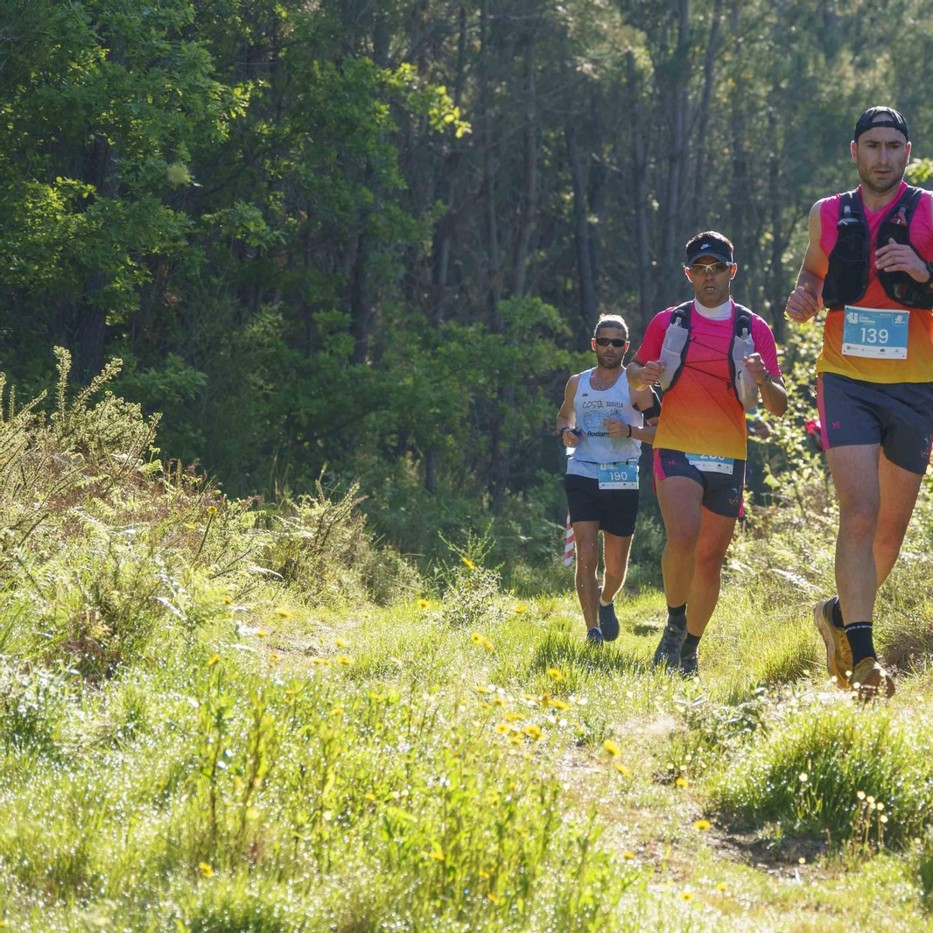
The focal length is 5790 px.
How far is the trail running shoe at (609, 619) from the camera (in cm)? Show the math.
Edges: (606, 602), (613, 641)
True size parallel to the image plane ≈ 19.9 cm
Size in pixels = √((613 - 606)² + (641 - 602)²) = 40 px
Distance from the camera = focal length × true size / size in pixels = 5790 × 19.9 / 40 = 2880.5 cm
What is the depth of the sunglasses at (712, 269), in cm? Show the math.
Edges: (688, 273), (732, 263)
True size parallel to the image plane ≈ 16.8 cm
Size in pixels = √((732 - 688)² + (273 - 263)²) = 45 px
Distance from the camera = focal length × true size / size in pixels = 5790 × 16.8 / 45 = 2161.6 cm
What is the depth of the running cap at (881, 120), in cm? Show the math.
Edges: (854, 128), (908, 127)
True size parallel to the image plane ≈ 16.4 cm
Size in pixels = √((908 - 854)² + (128 - 127)²) = 54 px
Distance from the camera = focal length × true size / size in pixels = 5790 × 16.4 / 54 = 1758.4 cm
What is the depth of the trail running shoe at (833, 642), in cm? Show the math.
Edges: (823, 601), (846, 688)
True size parallel to the image plane ≈ 28.3 cm
Size in pixels = √((846 - 823)² + (688 - 601)²) = 90 px
Distance from the camera = focal length × true size / size in pixels = 5790 × 28.3 / 90 = 1820.6 cm
